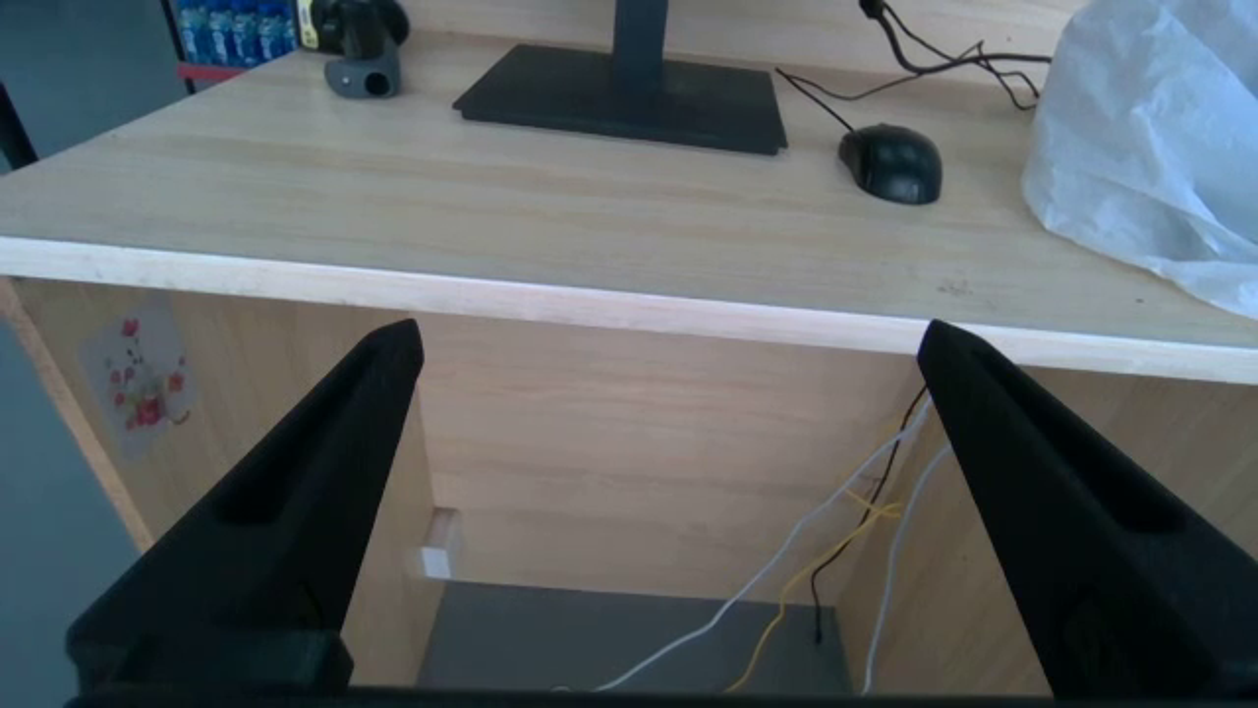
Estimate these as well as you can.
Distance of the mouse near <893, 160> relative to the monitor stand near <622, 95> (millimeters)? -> 196 mm.
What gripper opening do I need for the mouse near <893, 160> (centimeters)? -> 5.3 cm.
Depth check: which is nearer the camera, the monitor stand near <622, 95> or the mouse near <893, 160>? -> The mouse.
